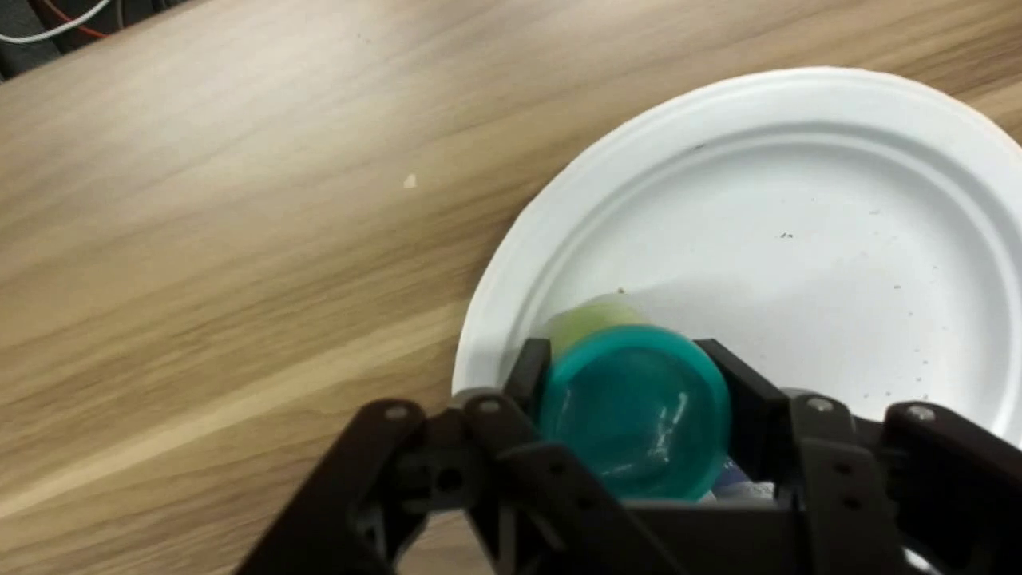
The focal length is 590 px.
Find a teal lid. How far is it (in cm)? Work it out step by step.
Position in the image: (639, 416)
Opposite edges: (543, 392), (730, 410)
Span in pixels = √((730 - 543)² + (410 - 392)²) = 188 px
Physical span ≈ 4.9 cm
Depth = focal length × physical span / span in pixels = 590 × 4.9 / 188 = 15.4 cm
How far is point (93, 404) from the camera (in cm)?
20.9
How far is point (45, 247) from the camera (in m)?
0.19
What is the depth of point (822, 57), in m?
0.19
